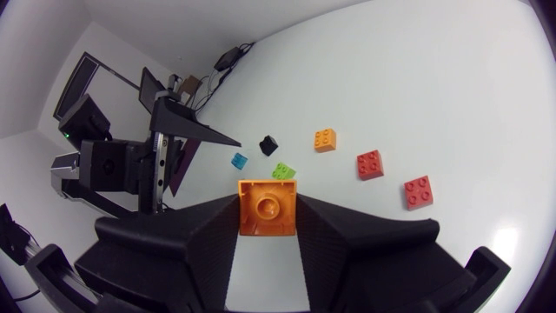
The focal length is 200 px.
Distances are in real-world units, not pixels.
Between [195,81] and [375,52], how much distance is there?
2329 millimetres

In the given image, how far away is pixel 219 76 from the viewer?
3.890 feet

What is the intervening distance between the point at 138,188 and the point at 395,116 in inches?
13.25

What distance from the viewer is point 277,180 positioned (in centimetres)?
11.3

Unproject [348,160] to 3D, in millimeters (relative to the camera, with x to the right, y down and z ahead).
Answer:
(117, 21, 280)

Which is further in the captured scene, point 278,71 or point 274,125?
point 278,71

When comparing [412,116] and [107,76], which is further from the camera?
[107,76]

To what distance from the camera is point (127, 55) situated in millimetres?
2038

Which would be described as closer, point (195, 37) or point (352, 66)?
point (352, 66)

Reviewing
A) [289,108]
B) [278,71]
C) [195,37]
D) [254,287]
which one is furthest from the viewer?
[195,37]

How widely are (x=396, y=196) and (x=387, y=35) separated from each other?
13.36 inches

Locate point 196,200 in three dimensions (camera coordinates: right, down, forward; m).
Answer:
(-0.236, 0.172, 0.588)

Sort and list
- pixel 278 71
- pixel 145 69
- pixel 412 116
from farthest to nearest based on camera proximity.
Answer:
pixel 145 69, pixel 278 71, pixel 412 116

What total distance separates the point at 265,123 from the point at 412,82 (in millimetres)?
353

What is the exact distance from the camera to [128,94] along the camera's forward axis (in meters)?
2.162

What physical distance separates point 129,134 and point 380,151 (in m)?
2.955

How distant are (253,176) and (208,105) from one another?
0.708m

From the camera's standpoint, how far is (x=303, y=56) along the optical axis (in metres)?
0.531

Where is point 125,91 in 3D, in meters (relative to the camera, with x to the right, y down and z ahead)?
(-2.011, -0.762, 2.130)

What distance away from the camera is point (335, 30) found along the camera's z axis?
18.60 inches

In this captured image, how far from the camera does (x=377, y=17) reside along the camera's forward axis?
1.213 feet

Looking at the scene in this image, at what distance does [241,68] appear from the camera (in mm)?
910

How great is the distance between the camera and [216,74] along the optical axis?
50.72 inches
